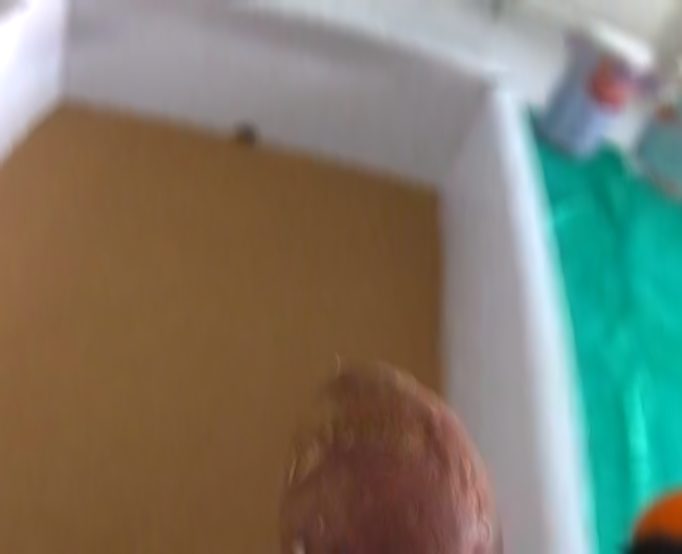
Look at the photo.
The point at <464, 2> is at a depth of 242.7 centimetres.
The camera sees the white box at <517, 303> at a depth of 26.8 centimetres.
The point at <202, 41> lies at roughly 40.8 centimetres from the camera.
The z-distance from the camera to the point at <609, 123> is 53.9 centimetres.
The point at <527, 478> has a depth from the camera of 21.1 centimetres.
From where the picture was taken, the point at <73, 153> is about 38.4 centimetres away.
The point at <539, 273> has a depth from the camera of 26.8 centimetres.
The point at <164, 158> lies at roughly 40.2 centimetres from the camera.
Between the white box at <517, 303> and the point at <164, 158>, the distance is 24.7 centimetres.
